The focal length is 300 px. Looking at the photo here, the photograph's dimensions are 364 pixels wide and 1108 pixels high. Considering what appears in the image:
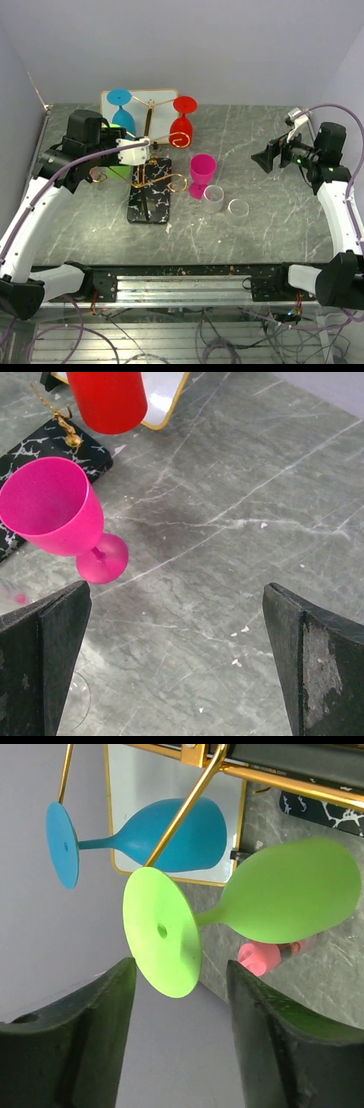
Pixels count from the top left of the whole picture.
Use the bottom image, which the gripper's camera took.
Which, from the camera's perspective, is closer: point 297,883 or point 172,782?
point 297,883

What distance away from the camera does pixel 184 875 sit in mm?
482

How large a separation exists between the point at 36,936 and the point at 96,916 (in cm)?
12.4

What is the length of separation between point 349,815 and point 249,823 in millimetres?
154

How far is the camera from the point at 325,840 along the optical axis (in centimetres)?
23.6

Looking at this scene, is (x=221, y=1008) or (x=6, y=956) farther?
(x=221, y=1008)

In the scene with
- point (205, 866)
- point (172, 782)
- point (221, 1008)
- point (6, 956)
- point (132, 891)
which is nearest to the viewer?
point (132, 891)

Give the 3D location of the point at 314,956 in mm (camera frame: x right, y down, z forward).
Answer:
(189, 43, 421)

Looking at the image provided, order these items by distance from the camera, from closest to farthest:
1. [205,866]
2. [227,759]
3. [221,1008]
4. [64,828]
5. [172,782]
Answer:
[227,759]
[64,828]
[205,866]
[172,782]
[221,1008]

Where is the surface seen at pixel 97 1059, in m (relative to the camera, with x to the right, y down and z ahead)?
(-0.025, 0.040, 0.087)

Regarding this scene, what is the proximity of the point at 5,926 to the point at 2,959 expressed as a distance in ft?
0.208

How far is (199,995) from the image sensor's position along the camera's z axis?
0.669 meters

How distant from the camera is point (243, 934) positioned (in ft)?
0.694

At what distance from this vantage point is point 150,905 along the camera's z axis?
0.553ft

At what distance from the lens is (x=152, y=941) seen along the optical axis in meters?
0.178

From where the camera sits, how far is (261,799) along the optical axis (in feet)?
1.376

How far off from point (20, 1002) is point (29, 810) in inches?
14.69

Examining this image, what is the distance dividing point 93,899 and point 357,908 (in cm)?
47.5

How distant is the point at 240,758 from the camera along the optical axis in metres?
0.112

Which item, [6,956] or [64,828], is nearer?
[64,828]

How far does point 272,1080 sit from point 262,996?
0.028m

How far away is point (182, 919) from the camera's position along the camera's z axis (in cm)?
14.6

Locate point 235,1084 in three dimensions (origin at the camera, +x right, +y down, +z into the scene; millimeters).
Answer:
(89, 266, 491)
